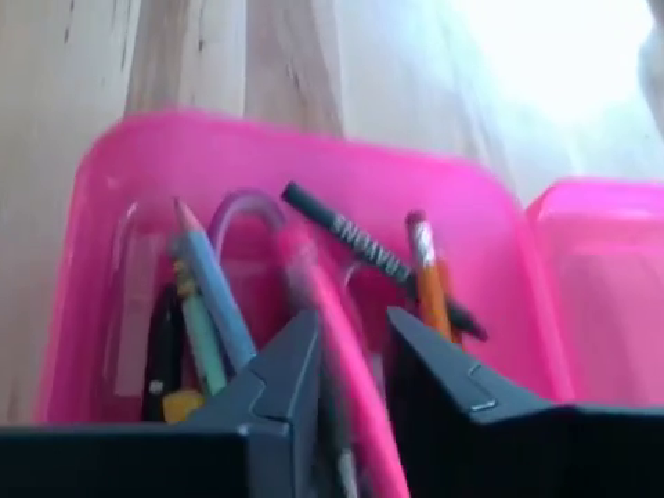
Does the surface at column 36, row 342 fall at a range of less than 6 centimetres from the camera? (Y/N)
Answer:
N
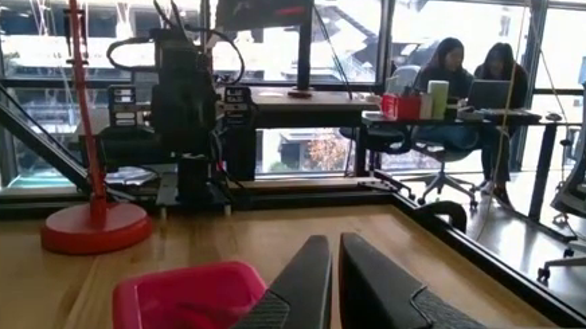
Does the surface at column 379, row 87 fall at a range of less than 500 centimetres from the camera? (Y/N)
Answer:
Y
